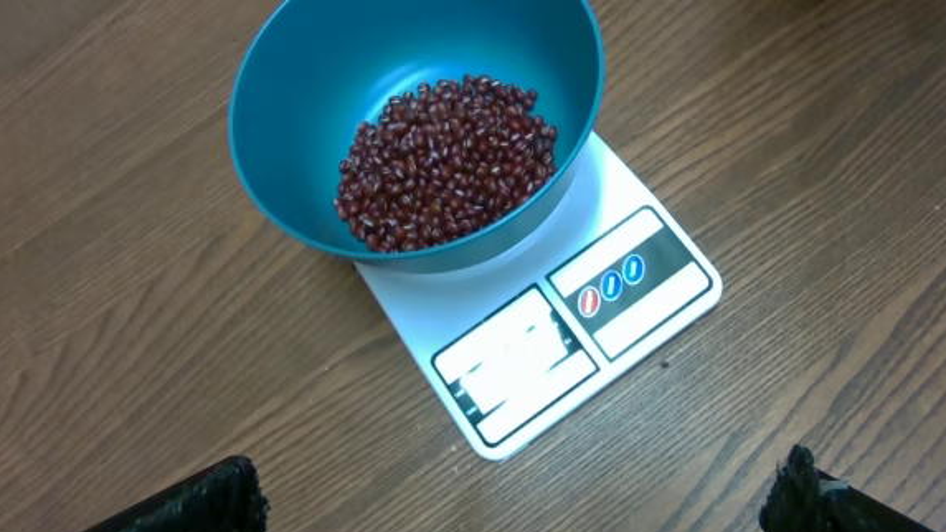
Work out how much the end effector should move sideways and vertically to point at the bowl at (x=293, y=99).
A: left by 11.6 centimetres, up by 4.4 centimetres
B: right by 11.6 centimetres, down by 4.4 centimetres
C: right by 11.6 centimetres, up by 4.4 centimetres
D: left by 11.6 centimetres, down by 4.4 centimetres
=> A: left by 11.6 centimetres, up by 4.4 centimetres
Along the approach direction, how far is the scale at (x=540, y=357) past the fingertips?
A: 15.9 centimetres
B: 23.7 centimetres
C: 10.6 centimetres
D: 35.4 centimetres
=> A: 15.9 centimetres
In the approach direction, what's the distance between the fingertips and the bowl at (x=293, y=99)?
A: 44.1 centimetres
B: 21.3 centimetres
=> B: 21.3 centimetres
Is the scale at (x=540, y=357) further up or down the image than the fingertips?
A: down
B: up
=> B: up
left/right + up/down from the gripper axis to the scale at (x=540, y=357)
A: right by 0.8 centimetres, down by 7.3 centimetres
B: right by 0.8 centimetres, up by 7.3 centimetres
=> A: right by 0.8 centimetres, down by 7.3 centimetres
